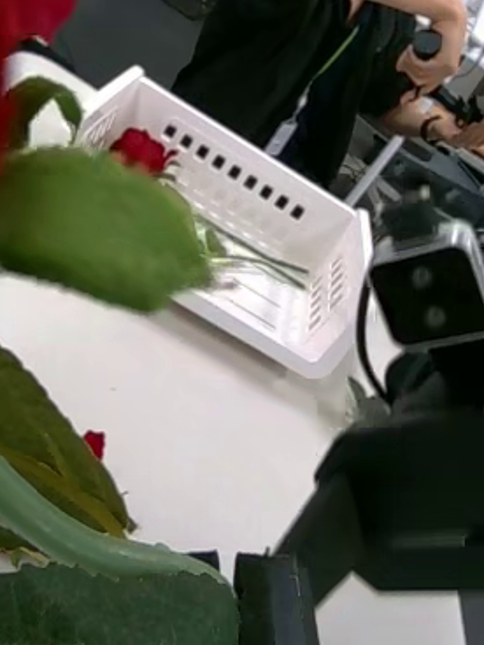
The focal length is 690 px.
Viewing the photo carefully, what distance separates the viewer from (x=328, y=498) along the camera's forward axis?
0.879 feet

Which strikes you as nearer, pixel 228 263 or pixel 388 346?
pixel 228 263

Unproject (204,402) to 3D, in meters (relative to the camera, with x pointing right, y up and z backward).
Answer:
(-0.035, -0.072, -0.650)

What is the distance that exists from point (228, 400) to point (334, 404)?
146mm

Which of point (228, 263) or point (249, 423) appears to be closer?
point (249, 423)

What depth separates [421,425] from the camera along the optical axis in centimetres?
26.7

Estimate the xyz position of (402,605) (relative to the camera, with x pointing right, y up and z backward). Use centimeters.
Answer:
(13.3, -23.4, -60.7)

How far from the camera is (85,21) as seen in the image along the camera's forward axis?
332.5cm

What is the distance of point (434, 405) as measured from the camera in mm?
291

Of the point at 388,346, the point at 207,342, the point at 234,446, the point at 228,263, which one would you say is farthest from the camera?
the point at 388,346

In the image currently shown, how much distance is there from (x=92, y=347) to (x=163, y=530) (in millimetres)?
176

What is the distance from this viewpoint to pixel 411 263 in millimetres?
266

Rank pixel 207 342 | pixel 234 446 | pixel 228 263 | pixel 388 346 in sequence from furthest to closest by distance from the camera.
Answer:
pixel 388 346
pixel 228 263
pixel 207 342
pixel 234 446

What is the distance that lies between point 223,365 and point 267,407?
6.0cm

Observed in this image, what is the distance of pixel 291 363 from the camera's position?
726 millimetres

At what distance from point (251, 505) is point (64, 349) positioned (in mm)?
205

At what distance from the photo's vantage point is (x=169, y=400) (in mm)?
626

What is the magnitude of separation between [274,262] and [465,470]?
656 millimetres

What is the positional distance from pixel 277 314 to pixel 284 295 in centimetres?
4.9

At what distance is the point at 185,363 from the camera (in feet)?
2.213

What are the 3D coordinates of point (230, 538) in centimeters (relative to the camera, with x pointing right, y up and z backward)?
(-0.9, -16.5, -55.5)

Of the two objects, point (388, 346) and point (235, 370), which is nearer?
point (235, 370)

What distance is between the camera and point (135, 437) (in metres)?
0.574
